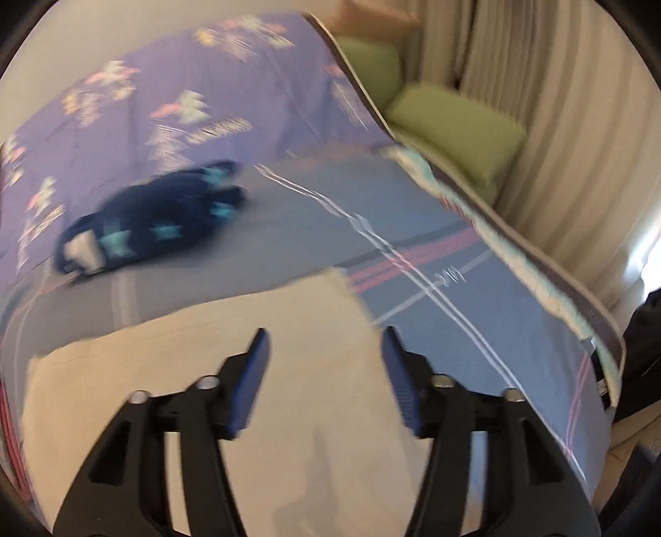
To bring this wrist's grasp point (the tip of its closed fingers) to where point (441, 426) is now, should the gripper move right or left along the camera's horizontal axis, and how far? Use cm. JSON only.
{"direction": "right", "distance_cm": 3.2}

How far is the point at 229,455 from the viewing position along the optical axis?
0.140 meters

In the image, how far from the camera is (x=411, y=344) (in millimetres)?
219

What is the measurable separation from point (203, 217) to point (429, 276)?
278mm

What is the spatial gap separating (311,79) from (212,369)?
2.939 feet

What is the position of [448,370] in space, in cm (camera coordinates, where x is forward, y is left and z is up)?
(20.3, -11.2, -9.4)

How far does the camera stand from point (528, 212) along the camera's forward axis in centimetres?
80.6

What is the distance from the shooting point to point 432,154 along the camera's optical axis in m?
0.756

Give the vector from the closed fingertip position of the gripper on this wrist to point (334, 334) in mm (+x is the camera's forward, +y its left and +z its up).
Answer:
(82, -6, -22)

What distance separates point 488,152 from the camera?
63.1 centimetres

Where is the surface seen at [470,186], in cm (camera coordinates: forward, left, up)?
(69.1, -46.0, 26.4)

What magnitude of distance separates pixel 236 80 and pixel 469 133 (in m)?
0.786

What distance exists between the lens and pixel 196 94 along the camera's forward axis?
56.7 cm

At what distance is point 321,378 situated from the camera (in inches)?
7.32

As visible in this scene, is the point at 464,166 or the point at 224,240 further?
the point at 464,166

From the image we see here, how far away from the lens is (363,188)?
0.412 metres

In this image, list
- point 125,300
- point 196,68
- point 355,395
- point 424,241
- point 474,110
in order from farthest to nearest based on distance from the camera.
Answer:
point 474,110, point 196,68, point 424,241, point 125,300, point 355,395

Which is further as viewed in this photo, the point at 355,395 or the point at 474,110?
the point at 474,110

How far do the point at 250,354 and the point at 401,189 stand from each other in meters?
0.421

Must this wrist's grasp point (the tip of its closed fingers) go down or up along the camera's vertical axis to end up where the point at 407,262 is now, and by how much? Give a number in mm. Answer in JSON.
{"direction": "up", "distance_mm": 43}

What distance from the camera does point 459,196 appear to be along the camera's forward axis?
0.533 metres

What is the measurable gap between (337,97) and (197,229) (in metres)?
0.728

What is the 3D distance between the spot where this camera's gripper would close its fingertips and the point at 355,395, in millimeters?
80

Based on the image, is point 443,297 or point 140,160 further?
point 140,160

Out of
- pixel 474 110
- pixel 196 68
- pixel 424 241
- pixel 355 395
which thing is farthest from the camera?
pixel 474 110

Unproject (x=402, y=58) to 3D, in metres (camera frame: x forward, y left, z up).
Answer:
(0.921, -0.384, 1.067)

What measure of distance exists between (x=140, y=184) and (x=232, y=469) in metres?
0.325
